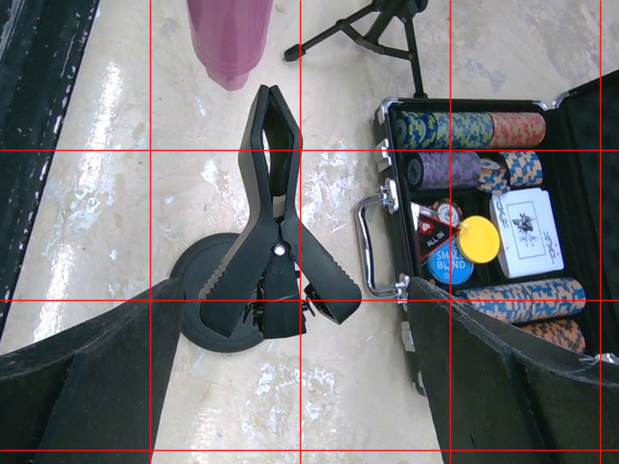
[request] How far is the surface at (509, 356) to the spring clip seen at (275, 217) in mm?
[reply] 76 mm.
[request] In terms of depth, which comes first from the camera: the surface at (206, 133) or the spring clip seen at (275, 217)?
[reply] The spring clip seen at (275, 217).
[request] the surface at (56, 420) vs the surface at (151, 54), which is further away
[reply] The surface at (151, 54).
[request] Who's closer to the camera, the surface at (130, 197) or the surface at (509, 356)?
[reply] The surface at (509, 356).
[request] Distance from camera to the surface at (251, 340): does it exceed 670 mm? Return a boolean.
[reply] False
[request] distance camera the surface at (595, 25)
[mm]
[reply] 585 mm.
